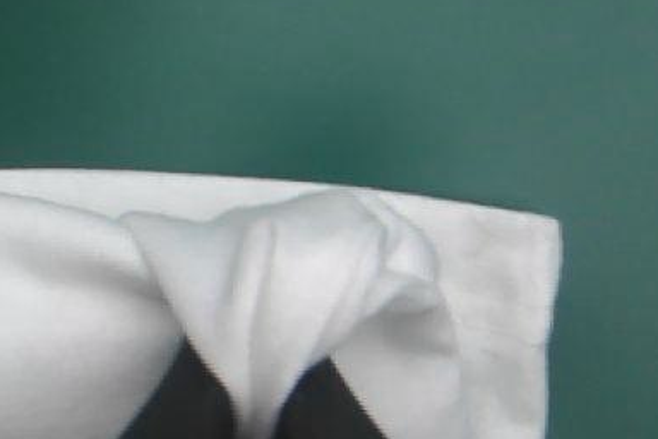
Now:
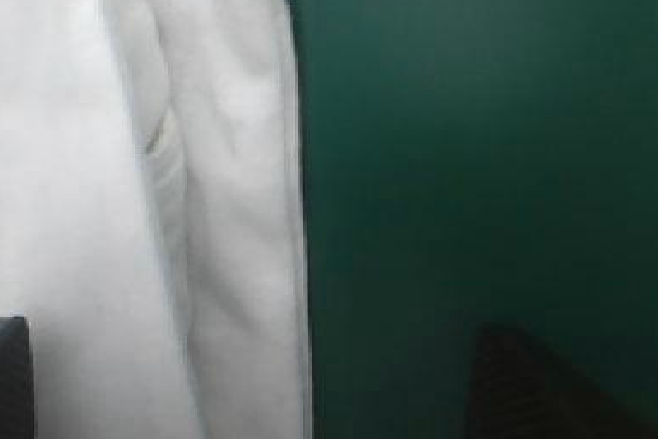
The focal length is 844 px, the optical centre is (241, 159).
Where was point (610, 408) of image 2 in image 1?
on the gripper
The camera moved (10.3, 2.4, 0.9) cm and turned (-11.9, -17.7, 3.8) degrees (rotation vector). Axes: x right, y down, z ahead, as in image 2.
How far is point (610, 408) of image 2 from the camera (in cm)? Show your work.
In image 1: it moves with the camera, so can't triangulate
Estimated depth ≈ 9.4 cm
